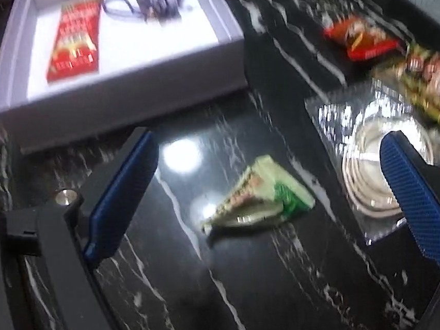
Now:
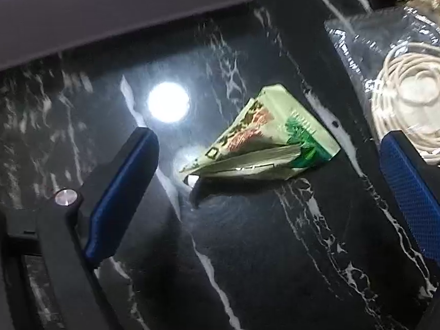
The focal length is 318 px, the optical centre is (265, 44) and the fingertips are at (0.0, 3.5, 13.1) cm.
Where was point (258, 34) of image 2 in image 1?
[253, 114]
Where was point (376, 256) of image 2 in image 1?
[347, 279]
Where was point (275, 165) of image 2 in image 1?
[266, 216]
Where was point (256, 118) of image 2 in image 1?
[250, 182]
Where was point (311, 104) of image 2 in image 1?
[294, 168]
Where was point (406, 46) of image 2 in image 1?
[371, 116]
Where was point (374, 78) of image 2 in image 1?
[344, 144]
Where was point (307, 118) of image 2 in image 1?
[290, 180]
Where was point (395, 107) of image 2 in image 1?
[361, 167]
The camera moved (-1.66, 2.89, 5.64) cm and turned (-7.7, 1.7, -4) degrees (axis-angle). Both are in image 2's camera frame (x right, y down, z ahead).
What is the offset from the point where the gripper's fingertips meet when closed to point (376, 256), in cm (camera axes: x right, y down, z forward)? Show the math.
Match in image 1: (347, 279)
Lens distortion: too large to triangulate
Estimated depth ~ 12.7 cm
Right of the camera ~ 5.6 cm
Down from the camera ~ 10.7 cm
Offset = (right, down, depth) - fingertips = (5.6, 10.7, 12.7) - (0.0, 3.5, 13.1) = (5.6, 7.2, -0.4) cm
If I closed now, would that point be between the fingertips? no
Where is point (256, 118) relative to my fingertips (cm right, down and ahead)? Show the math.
Match in image 1: (250, 182)
Lens distortion: too large to triangulate
Estimated depth ~ 15.4 cm
Right of the camera = (x - centre x) * depth / focal length = (256 - 265) * 15.4 / 318 = -0.4 cm
Down from the camera = (y - centre y) * depth / focal length = (118 - 44) * 15.4 / 318 = 3.6 cm
Offset = (right, down, depth) - fingertips = (-0.4, 3.6, 15.4) - (0.0, 3.5, 13.1) = (-0.4, 0.1, 2.3) cm
If I closed now, would that point be between the fingertips? no
